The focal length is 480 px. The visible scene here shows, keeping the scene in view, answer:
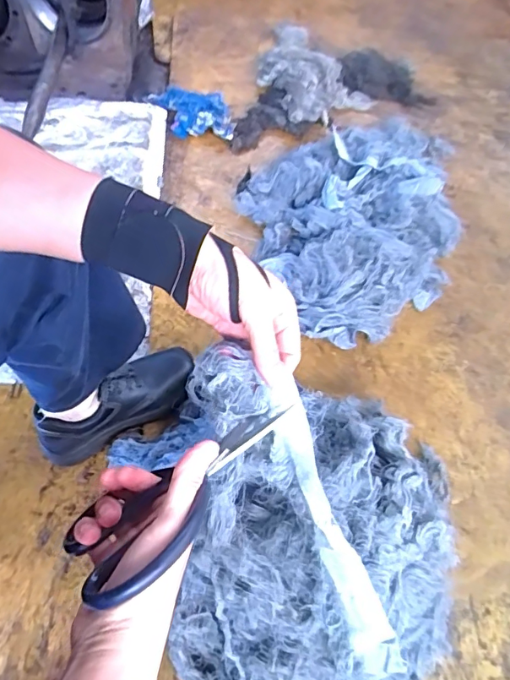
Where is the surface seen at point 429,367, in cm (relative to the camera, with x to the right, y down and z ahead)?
(31.3, 5.0, 85.8)

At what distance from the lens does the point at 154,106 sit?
1.159 m

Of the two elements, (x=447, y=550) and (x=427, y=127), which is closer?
(x=447, y=550)

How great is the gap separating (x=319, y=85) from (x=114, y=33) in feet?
1.594

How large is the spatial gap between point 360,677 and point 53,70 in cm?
114.6

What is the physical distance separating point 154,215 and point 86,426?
444mm

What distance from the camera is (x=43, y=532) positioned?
673mm

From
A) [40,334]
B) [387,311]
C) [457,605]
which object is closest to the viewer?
[40,334]

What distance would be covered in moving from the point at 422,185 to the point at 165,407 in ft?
2.085

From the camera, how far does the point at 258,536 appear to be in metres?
0.503

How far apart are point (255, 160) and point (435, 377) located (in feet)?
2.026

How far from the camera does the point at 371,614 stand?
43.8cm

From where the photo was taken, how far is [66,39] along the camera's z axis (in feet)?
3.514

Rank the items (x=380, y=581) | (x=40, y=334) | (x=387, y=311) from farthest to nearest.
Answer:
(x=387, y=311) → (x=380, y=581) → (x=40, y=334)

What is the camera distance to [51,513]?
2.266 feet

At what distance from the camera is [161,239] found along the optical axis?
12.98 inches

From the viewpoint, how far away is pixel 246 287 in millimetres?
333

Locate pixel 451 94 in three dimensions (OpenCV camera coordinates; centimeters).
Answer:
(50.3, -62.7, 126.7)

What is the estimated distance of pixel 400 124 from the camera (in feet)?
3.739

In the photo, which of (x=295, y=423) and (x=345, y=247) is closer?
(x=295, y=423)

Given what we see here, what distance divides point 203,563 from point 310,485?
9.12 inches

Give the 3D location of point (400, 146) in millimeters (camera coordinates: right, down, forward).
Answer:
(320, -423, 1080)

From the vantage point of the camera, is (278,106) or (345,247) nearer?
(345,247)
